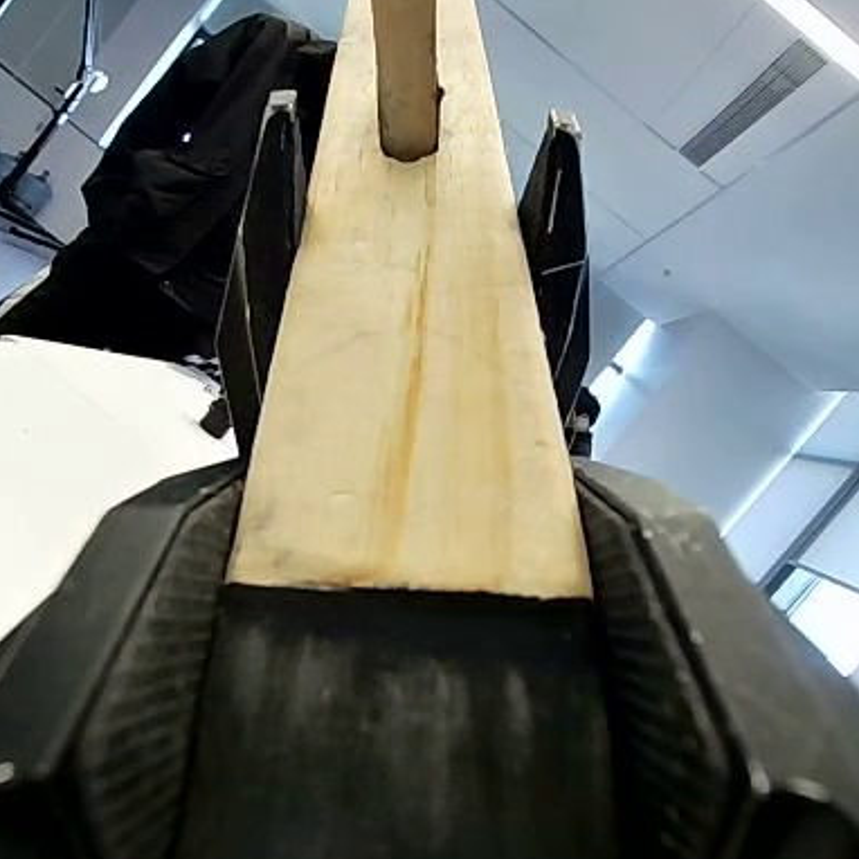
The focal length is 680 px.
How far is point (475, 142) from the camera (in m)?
0.129
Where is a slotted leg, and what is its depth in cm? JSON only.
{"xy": [403, 383], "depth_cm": 9.3}
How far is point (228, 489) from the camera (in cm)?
8.1
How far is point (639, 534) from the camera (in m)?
0.068
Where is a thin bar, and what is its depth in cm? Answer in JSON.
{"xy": [399, 3], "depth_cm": 11.6}
